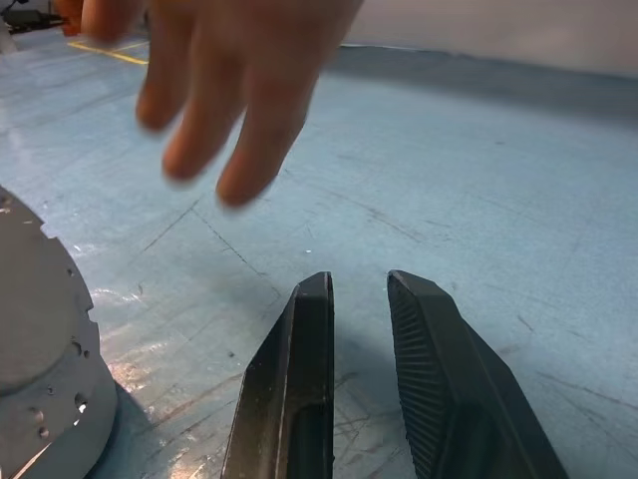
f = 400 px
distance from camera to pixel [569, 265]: 0.22 meters
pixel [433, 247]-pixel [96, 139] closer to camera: pixel [433, 247]
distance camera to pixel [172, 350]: 0.19 meters
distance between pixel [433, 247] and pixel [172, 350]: 0.15 meters
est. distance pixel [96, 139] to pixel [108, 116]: 0.07 meters
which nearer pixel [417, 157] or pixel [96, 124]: pixel [417, 157]
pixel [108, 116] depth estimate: 0.44 meters
